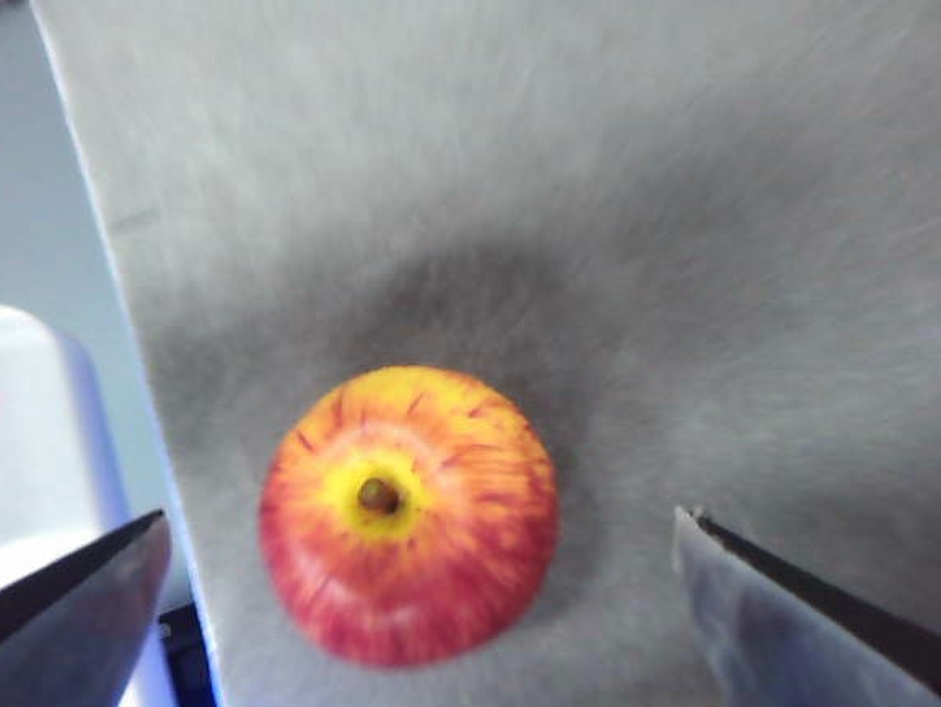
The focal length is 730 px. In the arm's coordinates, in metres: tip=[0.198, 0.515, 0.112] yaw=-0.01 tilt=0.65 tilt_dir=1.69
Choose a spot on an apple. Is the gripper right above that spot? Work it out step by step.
Apple: at (409, 515)
Going straight down, the gripper lands at: (440, 538)
Gap right in the image ≈ -0.007 m
Gap up in the image ≈ 0.005 m
Image right, in the arm's axes = (cos(yaw), sin(yaw)) = (cos(-0.01), sin(-0.01)) = (1.000, -0.010)
Image up, in the arm's axes = (-sin(yaw), cos(yaw)) = (0.010, 1.000)
Move = gap right × image right + gap up × image up = -0.007 × (1.000, -0.010) + 0.005 × (0.010, 1.000) = (-0.007, 0.005) m
Goal = tip + move = (0.198, 0.515) + (-0.007, 0.005) = (0.191, 0.520) m
Length of the move = √((-0.007)² + 0.005²) = 0.009 m
Lined up (within 0.02 m)? 0.009 < 0.02, so yes
